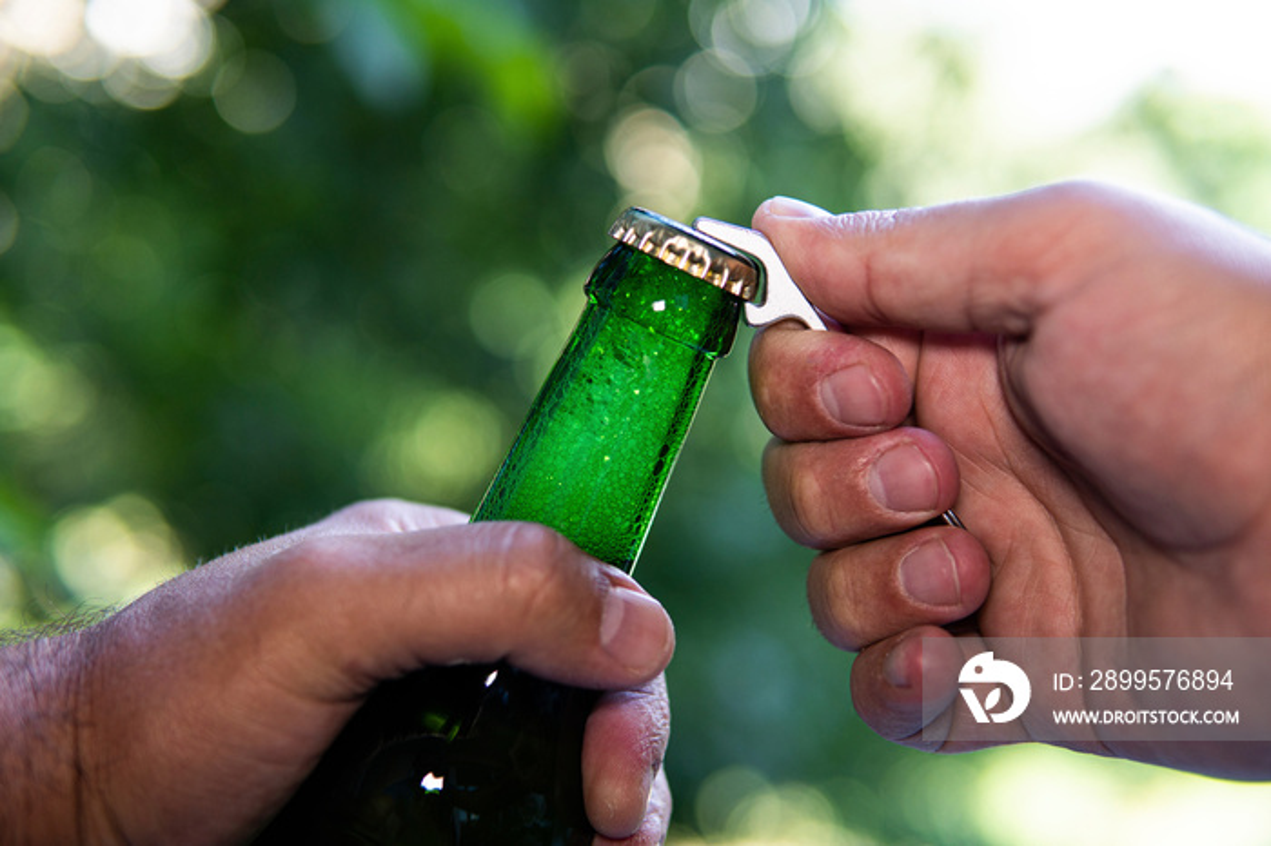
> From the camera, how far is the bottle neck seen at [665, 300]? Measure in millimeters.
It's roughly 256 millimeters from the lens.
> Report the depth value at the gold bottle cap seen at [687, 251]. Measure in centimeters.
25.2 centimeters.
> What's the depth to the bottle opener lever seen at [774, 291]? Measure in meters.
It's 0.283 meters away.
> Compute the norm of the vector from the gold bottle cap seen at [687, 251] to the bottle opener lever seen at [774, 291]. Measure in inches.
It's about 1.5 inches.
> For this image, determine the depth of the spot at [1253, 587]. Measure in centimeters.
Estimated at 28.1 centimeters.
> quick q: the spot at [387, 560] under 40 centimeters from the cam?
Yep
